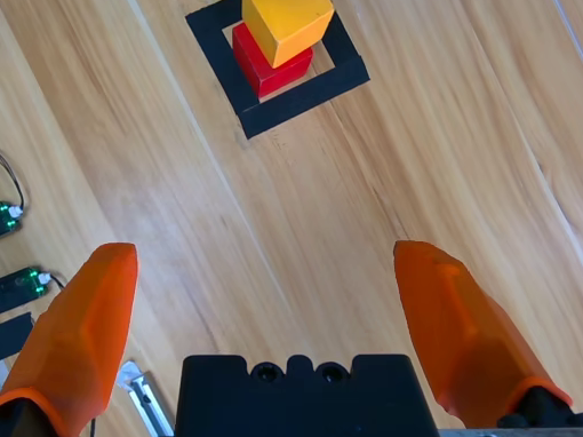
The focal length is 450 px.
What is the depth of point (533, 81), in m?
0.336
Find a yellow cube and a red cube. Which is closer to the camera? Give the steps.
Yellow cube: at (286, 2), depth ≈ 25.2 cm
Red cube: at (265, 79), depth ≈ 30.2 cm
Comparison: 25.2 < 30.2
Answer: yellow cube
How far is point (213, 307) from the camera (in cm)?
33.4
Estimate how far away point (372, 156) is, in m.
0.335
